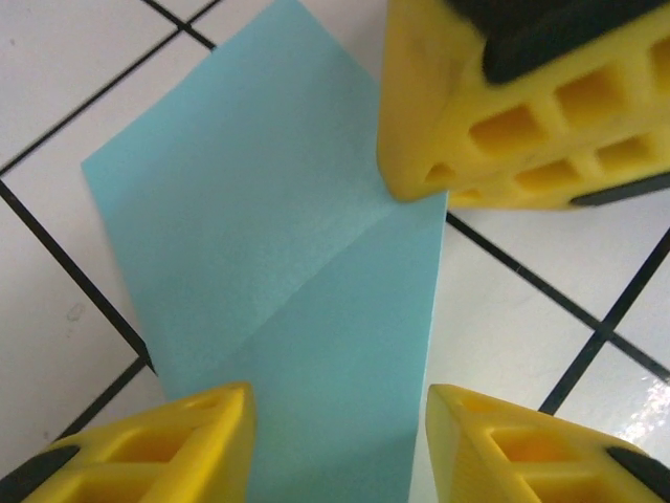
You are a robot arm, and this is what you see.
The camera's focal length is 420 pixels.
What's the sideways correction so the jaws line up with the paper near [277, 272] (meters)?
0.020 meters left.
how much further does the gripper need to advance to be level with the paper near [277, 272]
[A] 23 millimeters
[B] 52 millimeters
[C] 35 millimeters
[B]
